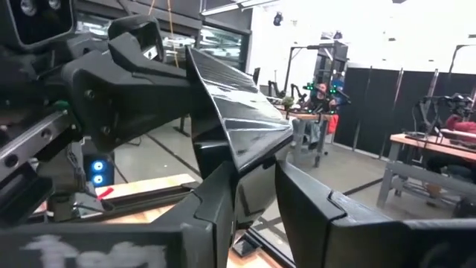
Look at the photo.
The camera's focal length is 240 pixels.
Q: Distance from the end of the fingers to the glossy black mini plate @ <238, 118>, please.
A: ~1.1 inches
